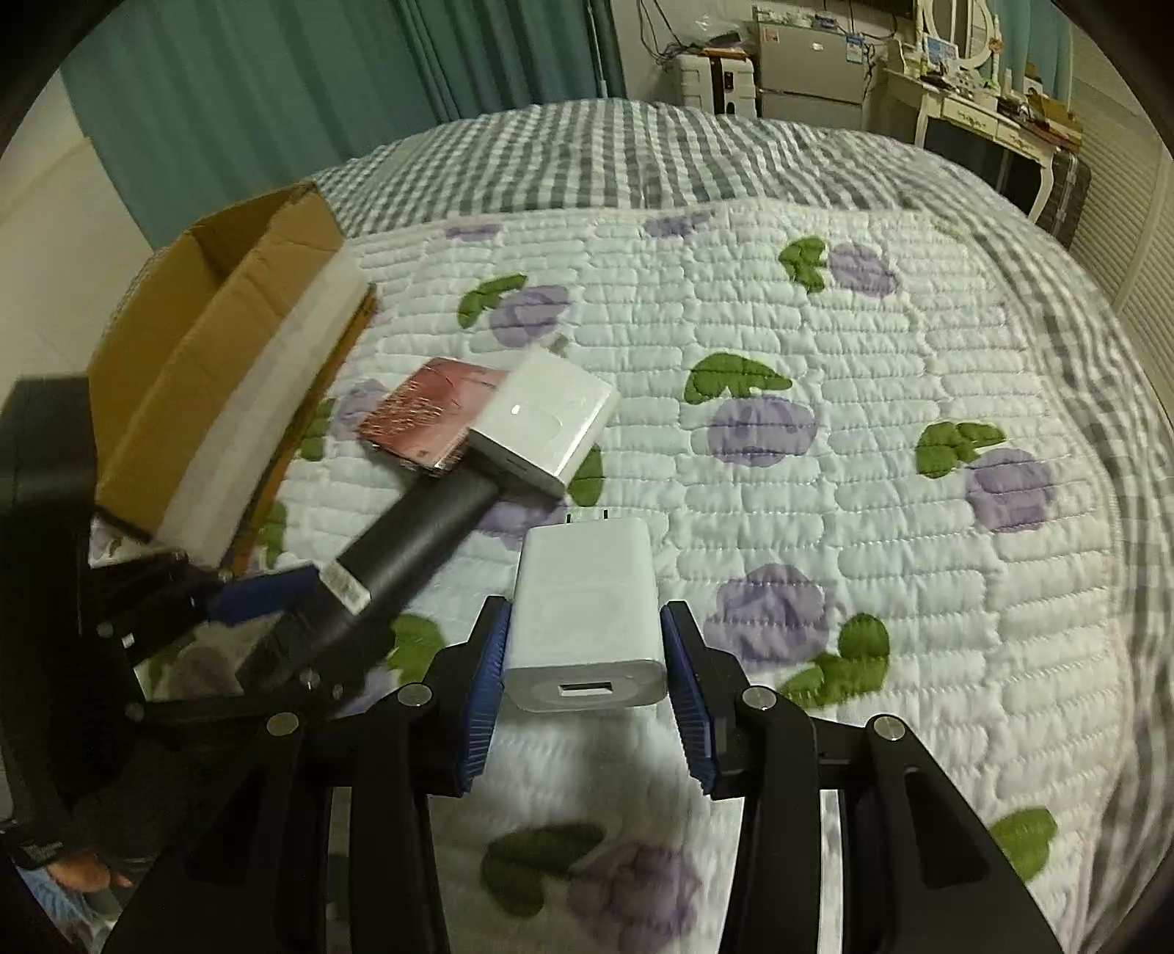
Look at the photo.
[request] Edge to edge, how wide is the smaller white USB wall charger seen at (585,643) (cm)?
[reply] About 4 cm, judging by the image.
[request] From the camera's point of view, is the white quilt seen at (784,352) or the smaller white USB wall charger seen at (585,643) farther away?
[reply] the white quilt
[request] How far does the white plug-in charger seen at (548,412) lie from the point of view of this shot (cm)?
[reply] About 18 cm.
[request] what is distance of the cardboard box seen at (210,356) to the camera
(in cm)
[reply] Looks like 15 cm.
